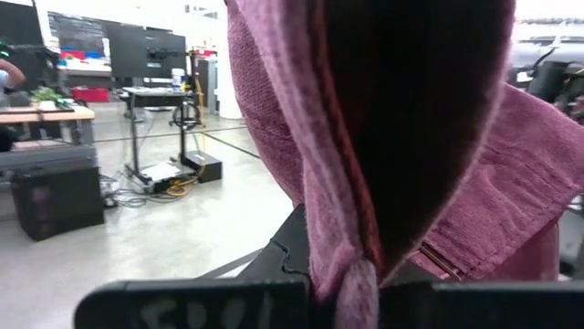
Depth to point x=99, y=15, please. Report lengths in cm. The range from the camera to point x=99, y=15 is 416.7 centimetres.
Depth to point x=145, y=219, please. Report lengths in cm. The range from the camera to point x=145, y=219 is 256.2 centimetres.
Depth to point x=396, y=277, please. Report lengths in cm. The range from the camera to point x=396, y=277 is 6.0 centimetres.
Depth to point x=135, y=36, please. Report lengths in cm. The range from the camera to point x=135, y=36 is 271.5 centimetres.
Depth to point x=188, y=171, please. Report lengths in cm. The range from the camera to point x=188, y=171 is 340.5 centimetres.
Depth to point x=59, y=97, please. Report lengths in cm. The range from the camera to point x=59, y=97 is 250.3 centimetres.
